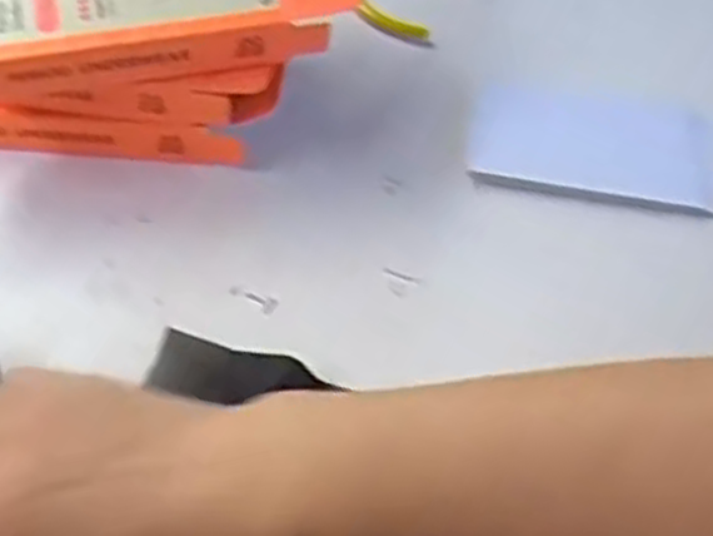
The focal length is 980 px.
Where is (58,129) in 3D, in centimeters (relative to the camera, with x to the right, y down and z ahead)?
(-15.7, -7.3, 50.1)

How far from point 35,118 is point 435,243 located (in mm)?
215

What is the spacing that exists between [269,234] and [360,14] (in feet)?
0.605

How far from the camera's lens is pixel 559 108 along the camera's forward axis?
1.835ft

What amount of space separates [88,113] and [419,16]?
0.892ft

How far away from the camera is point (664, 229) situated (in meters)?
0.529

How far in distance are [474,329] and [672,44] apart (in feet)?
1.200

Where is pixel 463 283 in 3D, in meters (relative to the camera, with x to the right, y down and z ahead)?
(0.049, 0.007, 0.490)

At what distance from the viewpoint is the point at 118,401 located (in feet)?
1.083

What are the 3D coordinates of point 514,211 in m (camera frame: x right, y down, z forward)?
(0.078, -0.030, 0.524)

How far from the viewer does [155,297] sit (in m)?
0.459

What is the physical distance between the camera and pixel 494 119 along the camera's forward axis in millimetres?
552

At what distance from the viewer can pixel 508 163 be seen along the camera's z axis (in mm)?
531

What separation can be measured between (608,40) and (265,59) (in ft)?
1.231

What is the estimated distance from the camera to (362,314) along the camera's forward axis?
0.470 m

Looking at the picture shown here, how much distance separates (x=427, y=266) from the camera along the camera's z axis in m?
0.489

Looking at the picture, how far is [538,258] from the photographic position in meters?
0.508

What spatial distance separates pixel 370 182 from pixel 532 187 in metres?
0.081
